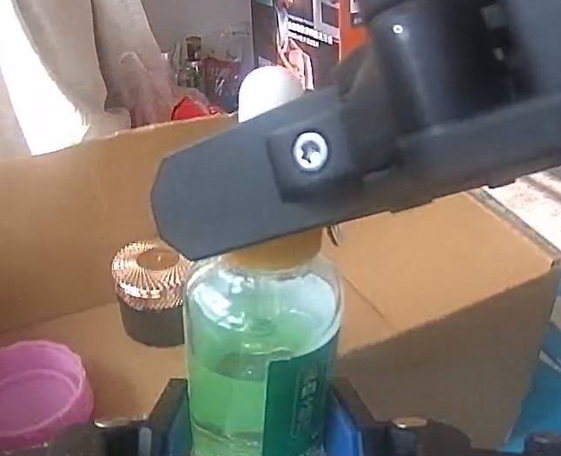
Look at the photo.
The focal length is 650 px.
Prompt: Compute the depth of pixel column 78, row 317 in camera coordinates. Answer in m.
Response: 0.414m

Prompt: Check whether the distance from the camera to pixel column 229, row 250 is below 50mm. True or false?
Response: false

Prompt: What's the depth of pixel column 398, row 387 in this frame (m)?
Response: 0.247m

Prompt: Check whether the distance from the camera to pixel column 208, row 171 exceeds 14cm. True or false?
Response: false

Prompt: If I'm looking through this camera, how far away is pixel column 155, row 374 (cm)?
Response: 36.7cm

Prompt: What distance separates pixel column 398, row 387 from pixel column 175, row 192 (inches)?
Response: 6.3in

